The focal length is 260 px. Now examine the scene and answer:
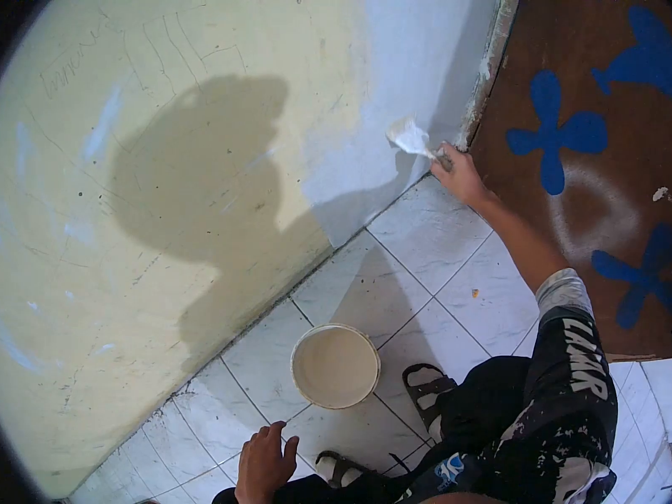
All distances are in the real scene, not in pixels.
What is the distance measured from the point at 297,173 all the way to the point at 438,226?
1.652 ft

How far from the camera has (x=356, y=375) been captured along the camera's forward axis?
2.013 ft

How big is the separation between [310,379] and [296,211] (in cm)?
37.8

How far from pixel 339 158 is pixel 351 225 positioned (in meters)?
0.289

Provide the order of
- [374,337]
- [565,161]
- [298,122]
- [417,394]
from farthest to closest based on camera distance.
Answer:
[374,337] → [417,394] → [565,161] → [298,122]

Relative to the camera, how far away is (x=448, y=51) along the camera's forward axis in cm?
36.0

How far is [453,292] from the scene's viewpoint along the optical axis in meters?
0.660

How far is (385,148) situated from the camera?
1.693ft

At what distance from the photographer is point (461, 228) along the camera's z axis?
2.372ft

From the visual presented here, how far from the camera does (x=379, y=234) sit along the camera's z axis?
756 mm

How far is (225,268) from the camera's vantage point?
0.446m

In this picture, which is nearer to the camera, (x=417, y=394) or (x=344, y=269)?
(x=417, y=394)

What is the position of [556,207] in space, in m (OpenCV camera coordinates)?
(0.551, -0.115, 0.467)

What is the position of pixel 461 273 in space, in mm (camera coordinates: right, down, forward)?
(357, 62, 673)

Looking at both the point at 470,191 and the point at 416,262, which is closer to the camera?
the point at 470,191

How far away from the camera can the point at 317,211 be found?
20.77 inches

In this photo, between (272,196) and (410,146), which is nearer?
(272,196)

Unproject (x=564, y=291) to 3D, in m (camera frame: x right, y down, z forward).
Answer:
(0.299, 0.053, 0.237)

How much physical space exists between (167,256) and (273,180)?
198mm

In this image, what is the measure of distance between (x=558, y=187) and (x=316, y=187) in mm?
569

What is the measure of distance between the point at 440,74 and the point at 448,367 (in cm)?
71.0

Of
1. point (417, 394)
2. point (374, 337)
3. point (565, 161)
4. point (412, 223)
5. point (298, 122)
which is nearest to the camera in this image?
point (298, 122)

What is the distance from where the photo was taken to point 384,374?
64.0cm
